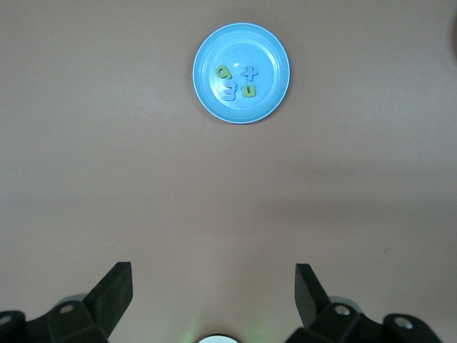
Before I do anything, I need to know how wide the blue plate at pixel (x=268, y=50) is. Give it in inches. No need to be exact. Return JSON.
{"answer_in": 8}
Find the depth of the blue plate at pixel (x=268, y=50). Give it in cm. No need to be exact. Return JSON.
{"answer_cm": 57}
